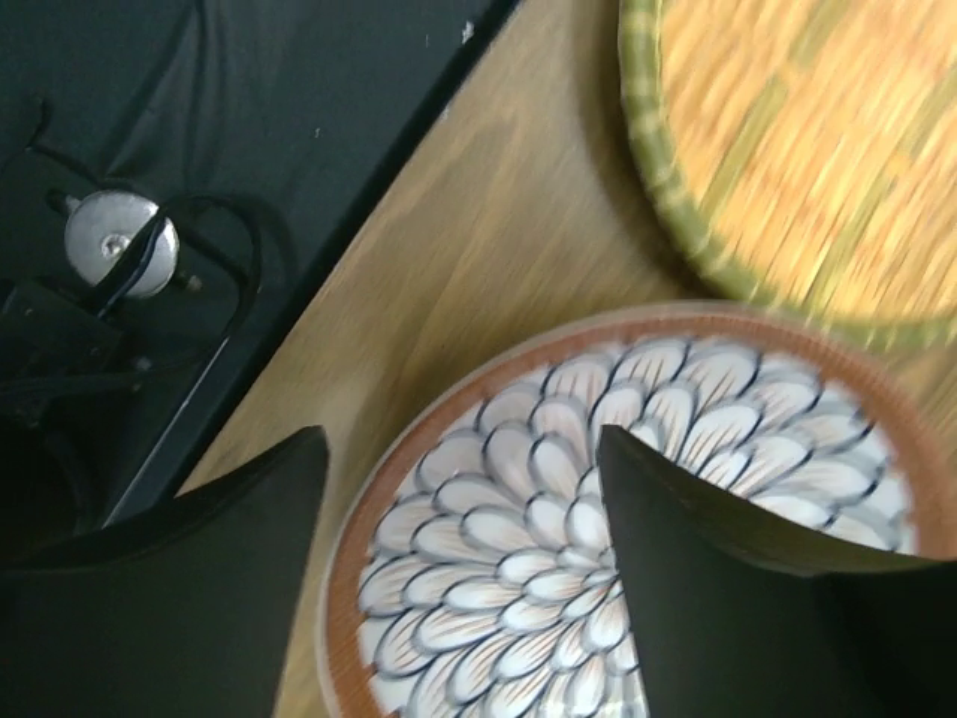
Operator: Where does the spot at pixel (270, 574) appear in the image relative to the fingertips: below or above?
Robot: Below
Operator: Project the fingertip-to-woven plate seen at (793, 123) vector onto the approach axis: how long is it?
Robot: 3.1 in
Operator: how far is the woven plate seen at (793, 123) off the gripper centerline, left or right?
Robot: Right 3.8 in
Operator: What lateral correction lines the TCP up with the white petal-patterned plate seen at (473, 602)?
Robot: Right 0.1 in
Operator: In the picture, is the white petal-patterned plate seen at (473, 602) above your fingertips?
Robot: No
